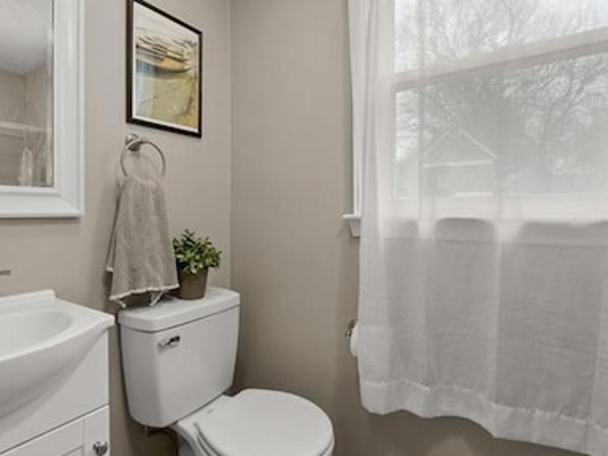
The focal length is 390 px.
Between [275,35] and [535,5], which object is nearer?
[535,5]

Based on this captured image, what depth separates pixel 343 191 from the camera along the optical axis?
146 cm

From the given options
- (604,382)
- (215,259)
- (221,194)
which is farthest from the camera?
(221,194)

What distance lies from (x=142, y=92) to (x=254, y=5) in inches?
26.9

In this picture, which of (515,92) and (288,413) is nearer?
(515,92)

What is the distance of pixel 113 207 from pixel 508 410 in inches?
53.3

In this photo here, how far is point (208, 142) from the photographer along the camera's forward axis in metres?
1.66

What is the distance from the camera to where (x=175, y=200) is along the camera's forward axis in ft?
4.96

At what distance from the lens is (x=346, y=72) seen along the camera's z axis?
1.42m

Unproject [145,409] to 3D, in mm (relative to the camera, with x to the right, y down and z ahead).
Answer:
(-525, 586, 1260)

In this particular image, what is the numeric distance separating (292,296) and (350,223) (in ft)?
1.33

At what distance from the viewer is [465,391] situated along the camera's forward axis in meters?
1.20

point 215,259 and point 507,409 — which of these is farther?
point 215,259

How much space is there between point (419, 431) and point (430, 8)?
4.44 ft

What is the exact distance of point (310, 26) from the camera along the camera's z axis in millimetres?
1498

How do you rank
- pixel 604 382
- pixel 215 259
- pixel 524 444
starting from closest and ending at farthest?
pixel 604 382 → pixel 524 444 → pixel 215 259

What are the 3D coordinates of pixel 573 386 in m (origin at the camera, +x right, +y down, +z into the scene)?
(0.68, 0.40, 1.07)

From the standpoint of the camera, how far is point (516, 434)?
113cm

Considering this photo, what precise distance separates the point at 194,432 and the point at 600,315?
3.86ft

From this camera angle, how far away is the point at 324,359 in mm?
1548

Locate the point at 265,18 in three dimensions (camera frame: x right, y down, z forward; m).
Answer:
(-0.17, -0.91, 1.62)

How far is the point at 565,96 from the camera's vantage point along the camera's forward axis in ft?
3.33

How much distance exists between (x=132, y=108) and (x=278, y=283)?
2.91 ft
